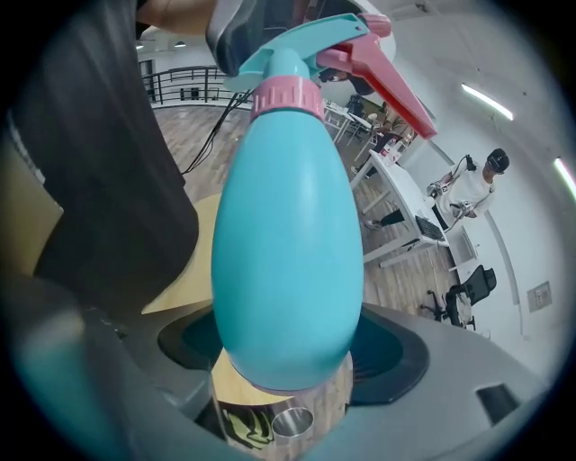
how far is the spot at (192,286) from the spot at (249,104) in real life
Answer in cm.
Roughly 480.3 centimeters.
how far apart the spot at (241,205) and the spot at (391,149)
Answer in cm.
That's roughly 142.2 centimeters.
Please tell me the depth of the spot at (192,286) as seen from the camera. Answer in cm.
The camera is 30.4 centimeters from the spot at (192,286).
